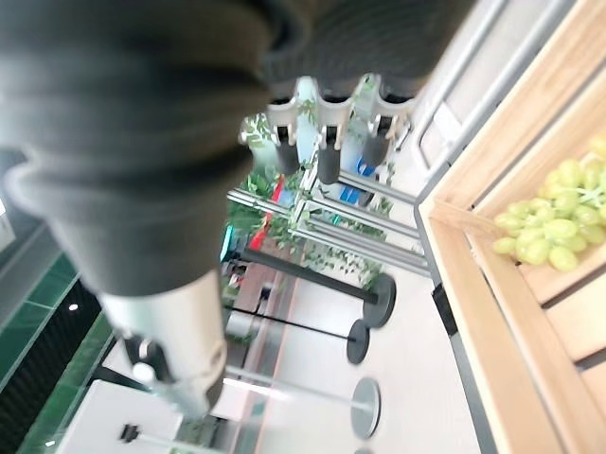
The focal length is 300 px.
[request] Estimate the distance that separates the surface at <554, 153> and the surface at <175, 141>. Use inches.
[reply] Straight line: 16.6 in.
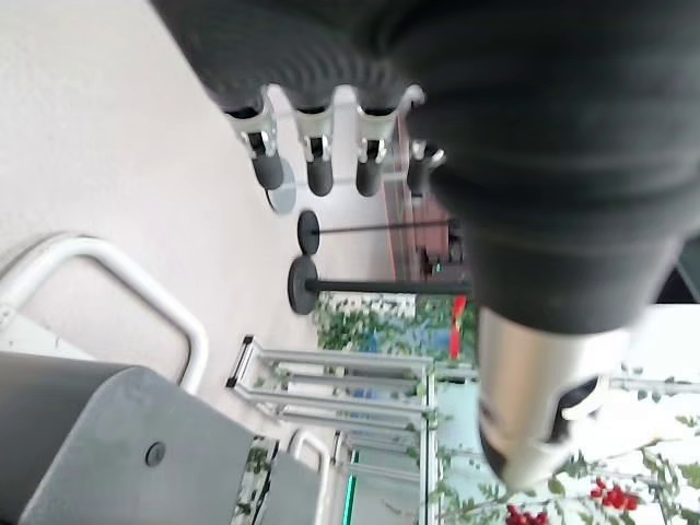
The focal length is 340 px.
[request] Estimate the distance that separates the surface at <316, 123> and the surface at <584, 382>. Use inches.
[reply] Straight line: 5.3 in.
